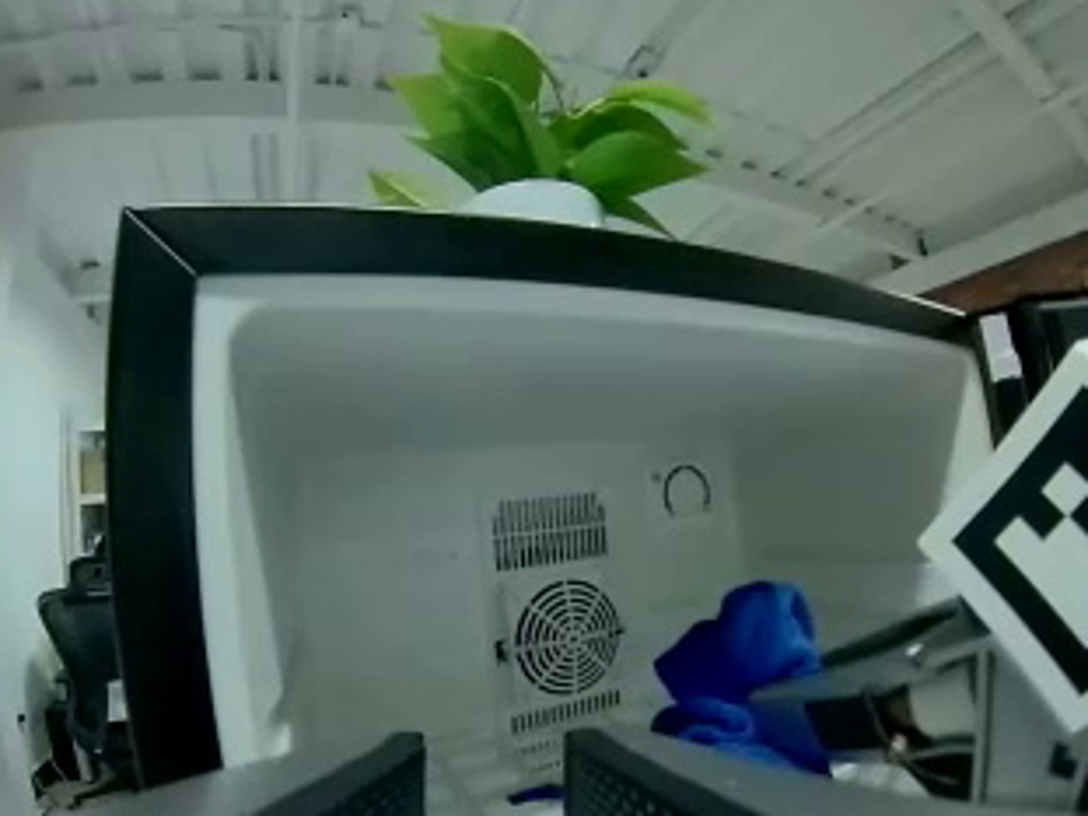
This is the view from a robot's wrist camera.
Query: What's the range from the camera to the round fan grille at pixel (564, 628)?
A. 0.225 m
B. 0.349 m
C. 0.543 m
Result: B.
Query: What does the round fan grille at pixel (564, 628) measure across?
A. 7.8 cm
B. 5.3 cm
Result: A.
